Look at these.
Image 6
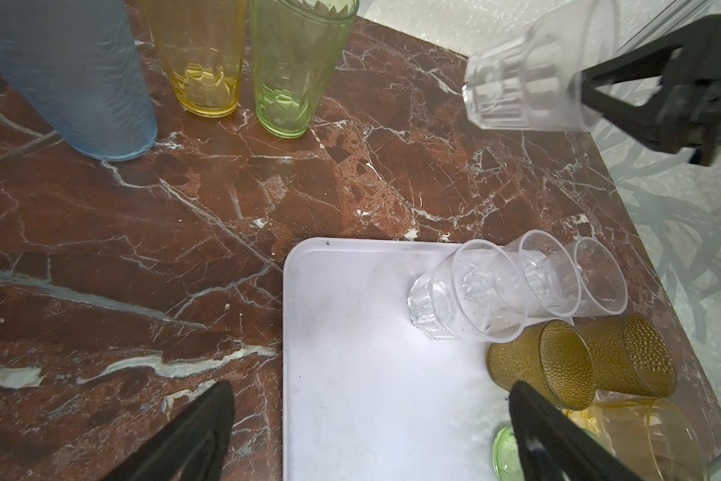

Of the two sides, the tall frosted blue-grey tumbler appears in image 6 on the left.
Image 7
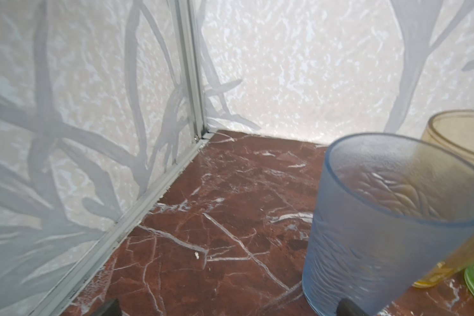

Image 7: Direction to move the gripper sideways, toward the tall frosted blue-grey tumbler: right.
